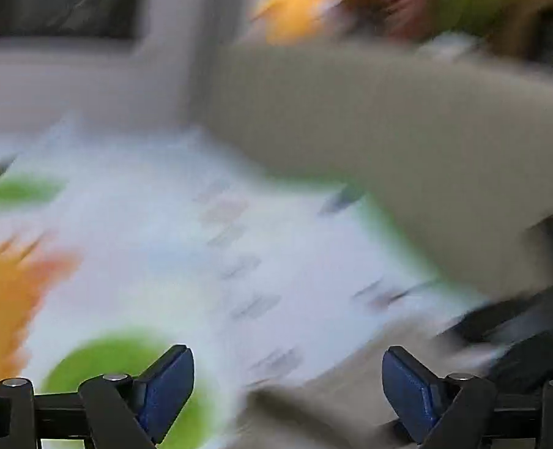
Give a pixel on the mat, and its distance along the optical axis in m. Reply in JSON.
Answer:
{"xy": [102, 238], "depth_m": 0.560}

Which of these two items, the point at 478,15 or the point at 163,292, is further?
the point at 478,15

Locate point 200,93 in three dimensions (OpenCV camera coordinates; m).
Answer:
(-0.351, -0.608, 2.056)

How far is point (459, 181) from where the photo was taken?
2.070ft

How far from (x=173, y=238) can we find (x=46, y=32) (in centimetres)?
175.4

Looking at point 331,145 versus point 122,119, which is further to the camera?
point 122,119

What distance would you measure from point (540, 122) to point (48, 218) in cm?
67.9

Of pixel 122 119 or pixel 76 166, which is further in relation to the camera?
pixel 122 119

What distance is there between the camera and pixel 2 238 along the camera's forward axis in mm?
508

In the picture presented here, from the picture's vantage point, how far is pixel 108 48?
1873 mm

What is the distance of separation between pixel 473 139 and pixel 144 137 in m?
0.864

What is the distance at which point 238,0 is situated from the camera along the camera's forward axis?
1.831 meters

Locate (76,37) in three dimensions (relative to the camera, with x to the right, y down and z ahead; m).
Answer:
(-0.916, -0.865, 1.842)

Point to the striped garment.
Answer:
(316, 410)

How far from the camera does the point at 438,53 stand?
26.71 inches

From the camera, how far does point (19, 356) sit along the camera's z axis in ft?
1.069

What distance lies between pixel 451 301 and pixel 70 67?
1894 mm

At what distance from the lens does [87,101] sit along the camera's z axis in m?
1.907

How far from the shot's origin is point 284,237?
67.4 cm
